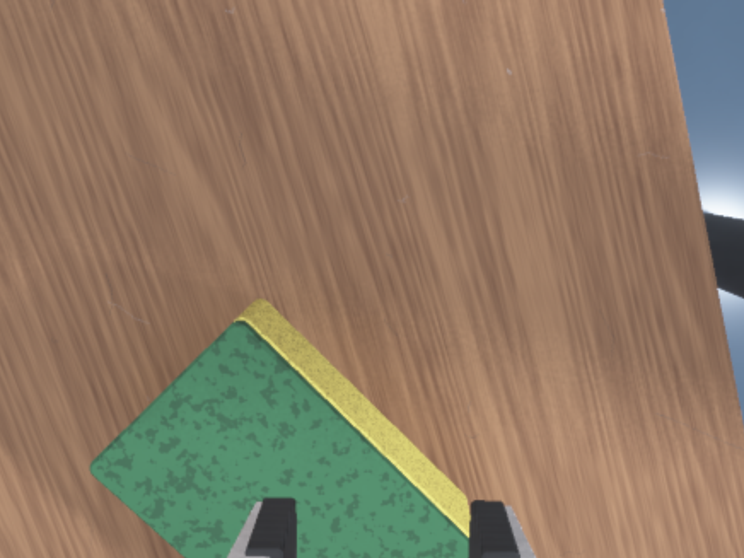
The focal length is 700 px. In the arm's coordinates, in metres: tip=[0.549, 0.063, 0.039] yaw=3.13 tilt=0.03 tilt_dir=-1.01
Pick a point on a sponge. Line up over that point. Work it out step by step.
Sponge: pixel (299, 447)
Where the gripper would land: (389, 401)
Offset right in the picture ~ -0.026 m
Offset up in the picture ~ -0.001 m
Picture right, in the arm's axes = (cos(yaw), sin(yaw)) = (cos(3.13), sin(3.13)) = (-1.000, 0.012)
Picture up, in the arm's axes = (-sin(yaw), cos(yaw)) = (-0.012, -1.000)
Move = offset right * picture right + offset up * picture up = -0.026 * (-1.000, 0.012) + (-0.001) * (-0.012, -1.000) = (0.026, 0.001) m
Target = tip + move = (0.549, 0.063) + (0.026, 0.001) = (0.575, 0.064) m
Length of the move = sqrt(0.026**2 + 0.001**2) = 0.026 m
Lined up before the move (within 0.02 m)? 0.026 >= 0.02, so no
